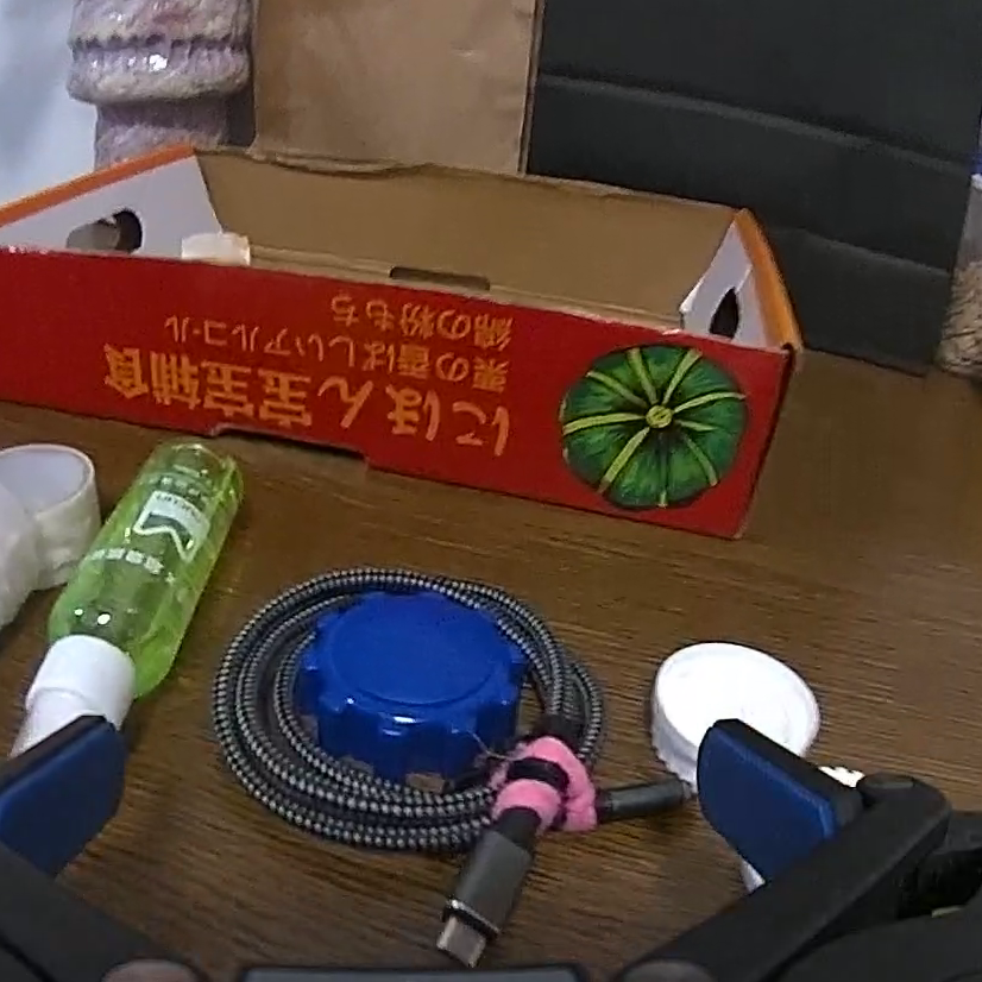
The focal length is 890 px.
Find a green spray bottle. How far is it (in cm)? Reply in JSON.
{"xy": [124, 610], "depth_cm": 19.9}
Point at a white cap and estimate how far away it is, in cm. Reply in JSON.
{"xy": [85, 674], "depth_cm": 18.2}
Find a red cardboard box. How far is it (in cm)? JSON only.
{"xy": [592, 347], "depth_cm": 26.4}
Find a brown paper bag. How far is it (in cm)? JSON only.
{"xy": [395, 30], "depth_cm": 50.5}
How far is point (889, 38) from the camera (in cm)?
37.1
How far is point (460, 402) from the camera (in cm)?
28.7
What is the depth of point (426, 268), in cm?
50.0
